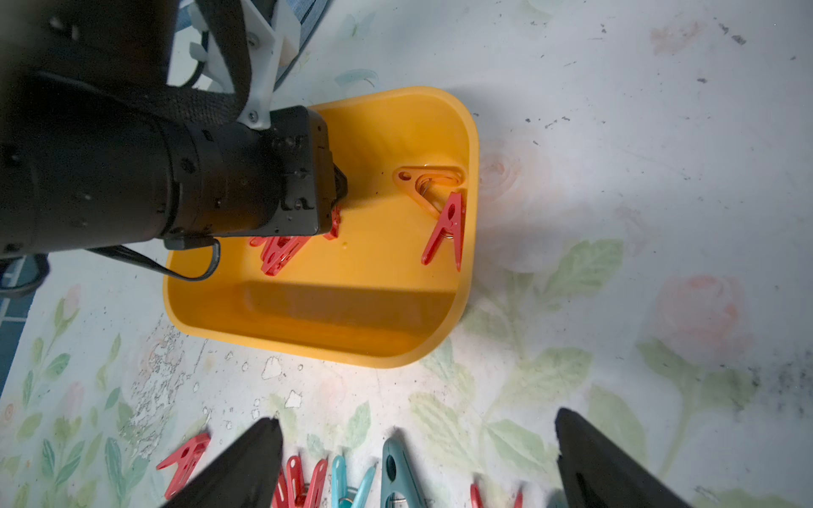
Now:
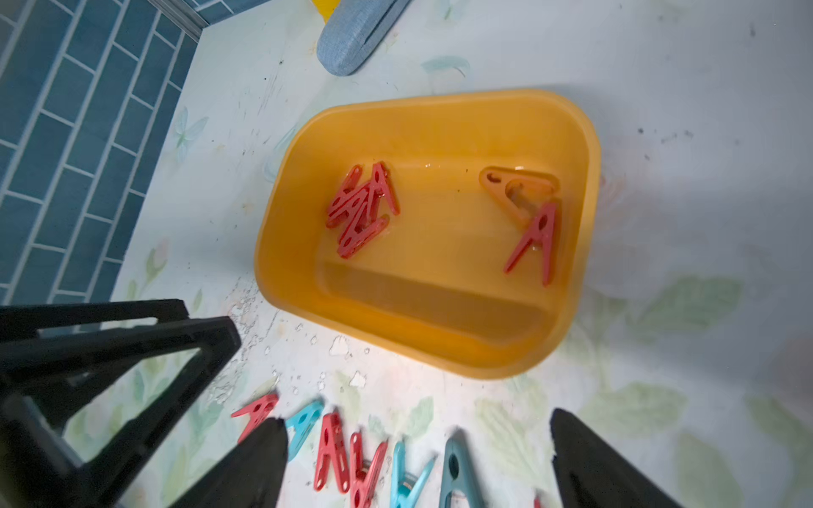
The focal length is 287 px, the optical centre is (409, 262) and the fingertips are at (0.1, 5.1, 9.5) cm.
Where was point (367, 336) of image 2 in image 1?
[299, 349]
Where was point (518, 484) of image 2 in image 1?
[456, 473]
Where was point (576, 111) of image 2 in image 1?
[455, 102]
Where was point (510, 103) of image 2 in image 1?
[401, 101]
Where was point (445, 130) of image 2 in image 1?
[352, 134]
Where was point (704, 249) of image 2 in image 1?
[590, 216]
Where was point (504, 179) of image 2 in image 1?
[413, 176]
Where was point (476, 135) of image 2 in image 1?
[381, 137]
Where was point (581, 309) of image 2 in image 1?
[495, 288]
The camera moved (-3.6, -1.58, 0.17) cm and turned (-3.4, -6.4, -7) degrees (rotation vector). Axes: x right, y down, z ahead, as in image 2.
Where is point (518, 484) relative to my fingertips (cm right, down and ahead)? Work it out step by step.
Match in image 1: (456, 473)
Lens distortion: small
Without the rotation = (456, 473) rotated by (3.4, 6.4, 7) degrees = (462, 457)
Shift in x = 462 - 518 = -56 px
Pixels from centre = 462 - 409 = 53 px
Depth = (focal length · move right - pixels from centre · move ahead) / shift = (287 · (-3.6) - 53 · 0.17) / (-56) = (-1033.2 - 9.01) / (-56) = -1042.21 / (-56) = 18.6 cm
Right of the camera ≈ 7.1 cm
Down from the camera ≈ 13.5 cm
From the fingertips = (right, down, depth) - fingertips = (7.1, 13.5, 18.6) - (0.1, 5.1, 9.5) = (7.0, 8.4, 9.1) cm
Is that point where the fingertips would close? no
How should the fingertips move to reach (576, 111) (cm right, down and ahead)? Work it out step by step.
Match in image 1: (455, 102)
Lens distortion: small
Without the rotation = (455, 102) rotated by (3.4, 6.4, 7) degrees = (513, 83)
Shift in x = 513 - 576 = -63 px
Pixels from centre = 513 - 409 = 104 px
Depth = (focal length · move right - pixels from centre · move ahead) / shift = (287 · (-3.6) - 104 · 0.17) / (-63) = (-1033.2 - 17.68) / (-63) = -1050.88 / (-63) = 16.7 cm
Right of the camera ≈ 9.8 cm
Down from the camera ≈ -8.2 cm
From the fingertips = (right, down, depth) - fingertips = (9.8, -8.2, 16.7) - (0.1, 5.1, 9.5) = (9.7, -13.3, 7.2) cm
Is that point where the fingertips would close? no
